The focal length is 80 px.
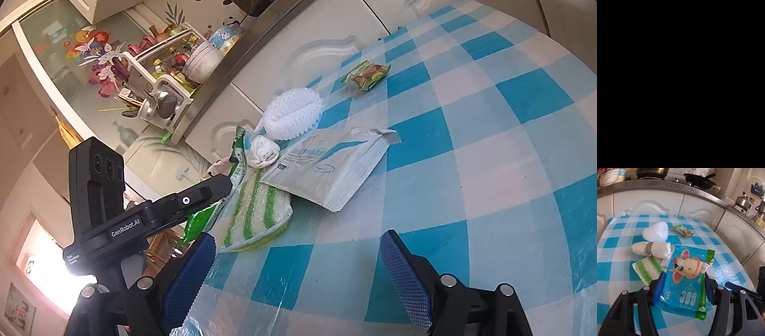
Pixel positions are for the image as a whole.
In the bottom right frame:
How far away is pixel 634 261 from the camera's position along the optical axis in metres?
0.178

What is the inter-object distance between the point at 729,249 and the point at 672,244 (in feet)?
1.021

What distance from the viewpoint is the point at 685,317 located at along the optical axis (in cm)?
12.1

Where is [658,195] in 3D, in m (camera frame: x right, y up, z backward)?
(-0.123, 0.301, -0.334)

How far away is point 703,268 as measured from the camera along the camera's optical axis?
0.375 feet

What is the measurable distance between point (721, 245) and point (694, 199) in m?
0.327

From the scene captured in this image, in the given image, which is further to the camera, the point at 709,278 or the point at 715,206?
the point at 715,206

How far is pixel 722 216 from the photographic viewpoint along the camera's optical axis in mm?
597

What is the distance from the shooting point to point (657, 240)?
7.96 inches

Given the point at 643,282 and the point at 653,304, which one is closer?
the point at 653,304

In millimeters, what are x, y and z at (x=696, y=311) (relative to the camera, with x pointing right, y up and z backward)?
(18, -72, -75)

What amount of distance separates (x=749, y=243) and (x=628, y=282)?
678 mm

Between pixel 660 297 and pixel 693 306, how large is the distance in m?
0.043

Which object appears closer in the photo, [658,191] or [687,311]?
[687,311]

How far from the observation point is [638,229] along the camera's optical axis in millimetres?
274

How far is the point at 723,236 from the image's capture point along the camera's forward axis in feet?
2.045

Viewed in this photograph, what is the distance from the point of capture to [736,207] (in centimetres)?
56.9
